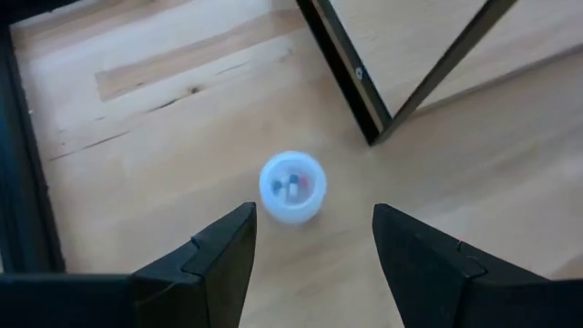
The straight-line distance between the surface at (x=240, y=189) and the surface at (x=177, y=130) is 6.1 centimeters.
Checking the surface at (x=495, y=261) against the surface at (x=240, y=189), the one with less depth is the surface at (x=495, y=261).
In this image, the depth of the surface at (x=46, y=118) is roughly 20.5 centimeters.
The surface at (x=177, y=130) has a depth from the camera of 20.3 centimeters.
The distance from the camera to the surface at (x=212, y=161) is 19.8 centimeters.
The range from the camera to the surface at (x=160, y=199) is 19.1 centimeters.
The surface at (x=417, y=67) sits 16.4 centimeters from the camera.
